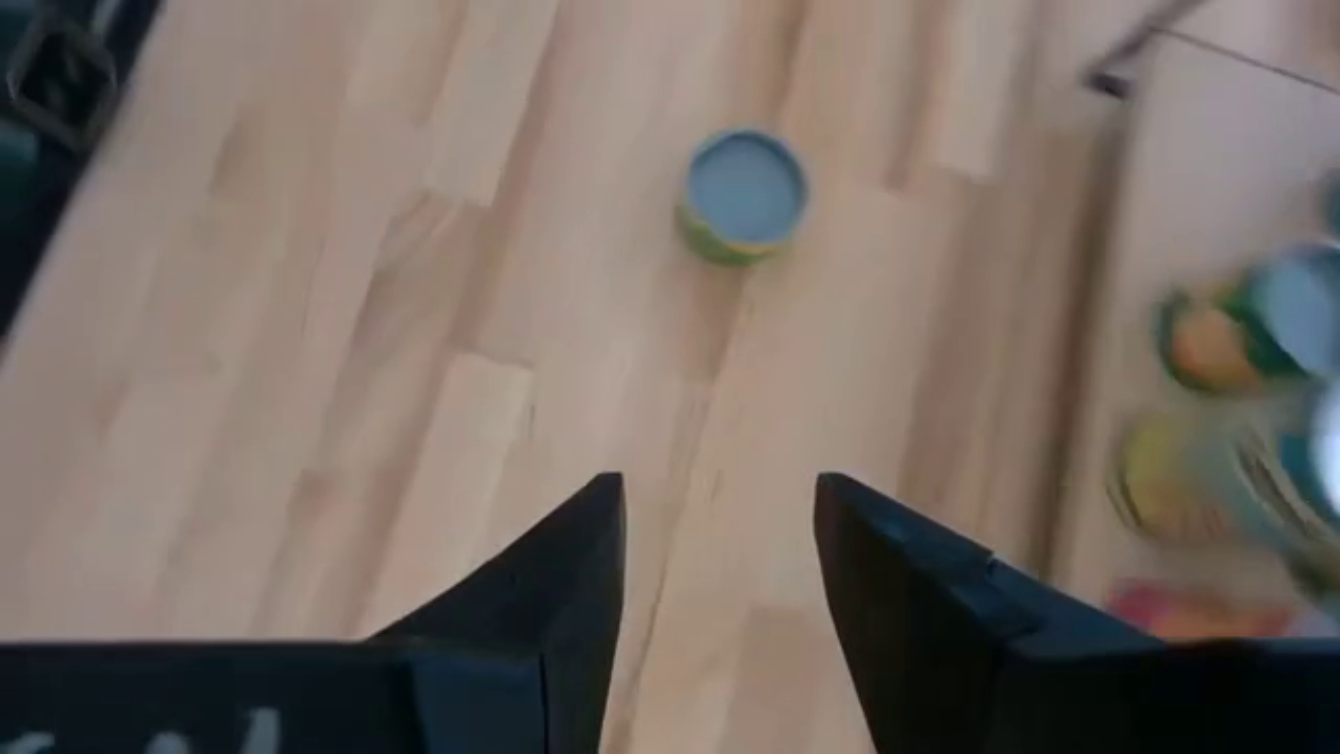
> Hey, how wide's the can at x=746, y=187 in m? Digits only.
0.063
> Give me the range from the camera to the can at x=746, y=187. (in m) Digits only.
0.361
